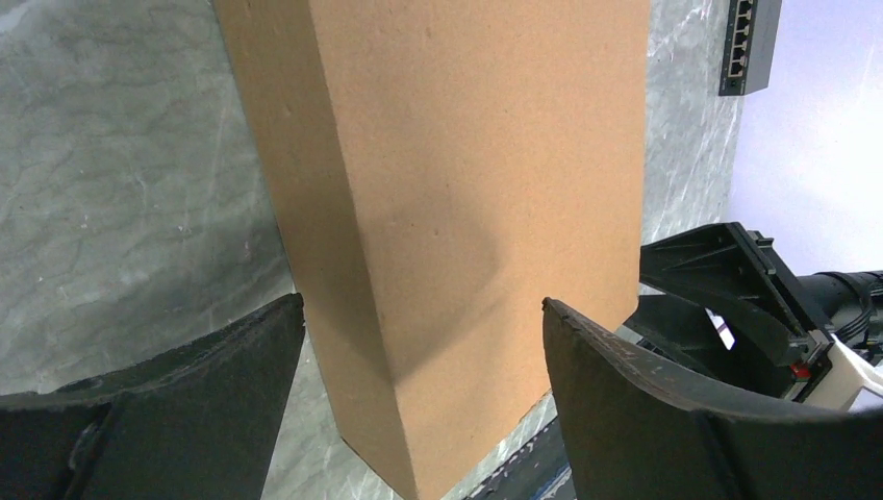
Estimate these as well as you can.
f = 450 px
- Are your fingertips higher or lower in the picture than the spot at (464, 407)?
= higher
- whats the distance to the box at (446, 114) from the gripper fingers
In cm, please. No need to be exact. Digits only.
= 6
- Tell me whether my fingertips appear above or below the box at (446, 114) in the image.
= below
